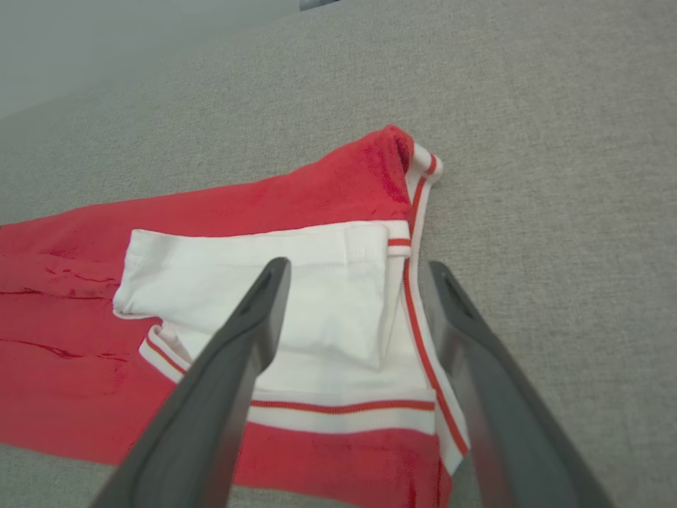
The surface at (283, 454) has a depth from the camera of 153 mm.
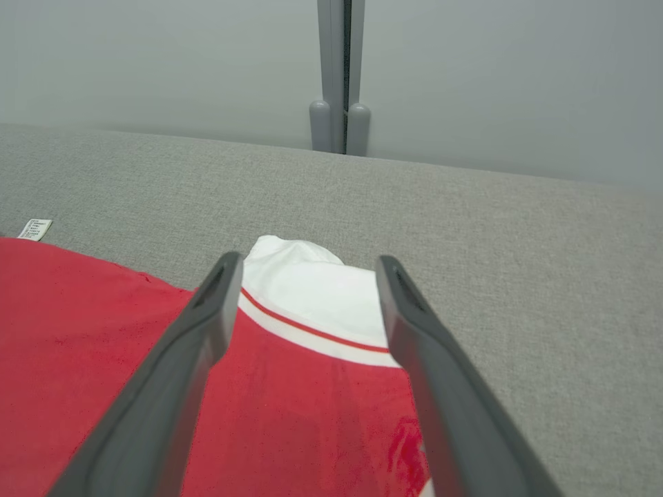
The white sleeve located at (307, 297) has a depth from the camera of 235 mm.
